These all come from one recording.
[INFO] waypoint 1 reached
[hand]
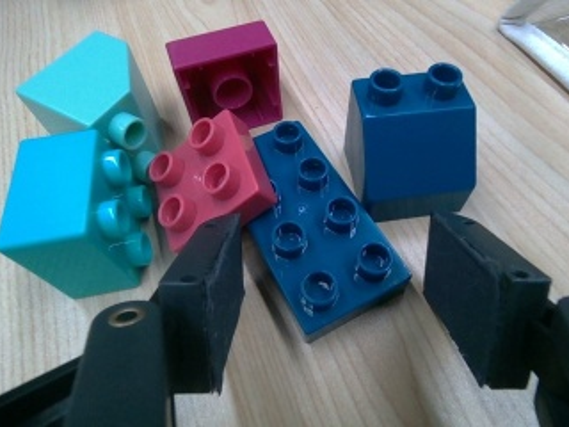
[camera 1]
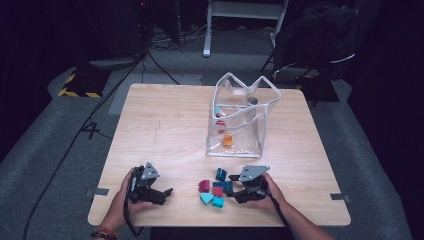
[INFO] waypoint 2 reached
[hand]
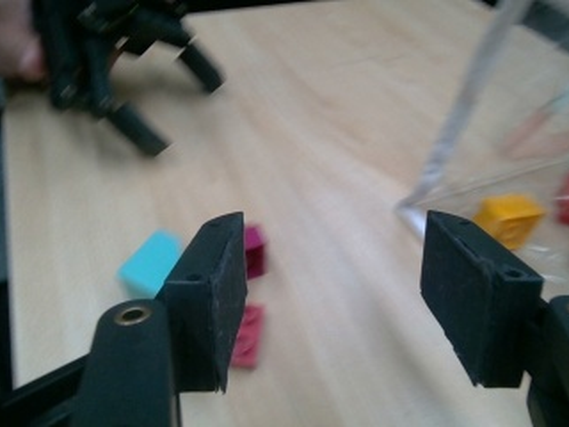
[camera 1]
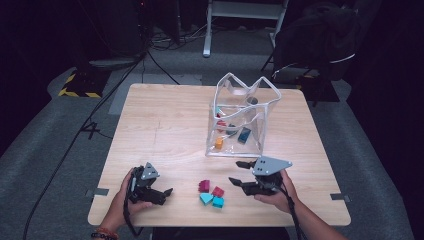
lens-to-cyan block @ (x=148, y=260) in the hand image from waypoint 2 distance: 7.7 in
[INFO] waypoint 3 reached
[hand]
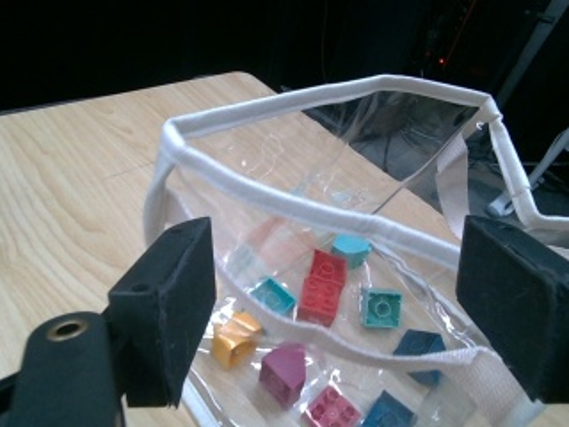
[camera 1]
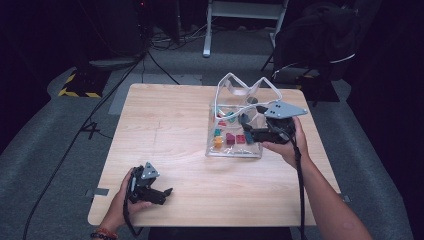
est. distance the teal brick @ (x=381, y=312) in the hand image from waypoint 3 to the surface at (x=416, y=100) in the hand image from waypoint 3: 7.5 in
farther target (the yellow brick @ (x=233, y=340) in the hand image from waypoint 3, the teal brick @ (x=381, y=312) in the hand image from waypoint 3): the teal brick
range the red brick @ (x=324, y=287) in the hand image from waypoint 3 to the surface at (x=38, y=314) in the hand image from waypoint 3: 9.0 in
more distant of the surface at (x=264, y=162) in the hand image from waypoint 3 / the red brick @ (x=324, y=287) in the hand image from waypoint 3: the surface at (x=264, y=162) in the hand image from waypoint 3
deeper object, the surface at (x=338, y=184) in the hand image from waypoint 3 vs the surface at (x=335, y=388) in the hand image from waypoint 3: the surface at (x=338, y=184) in the hand image from waypoint 3
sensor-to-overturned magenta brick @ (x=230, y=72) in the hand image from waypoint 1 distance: 4.7 in
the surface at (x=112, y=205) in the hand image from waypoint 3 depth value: 15.6 in
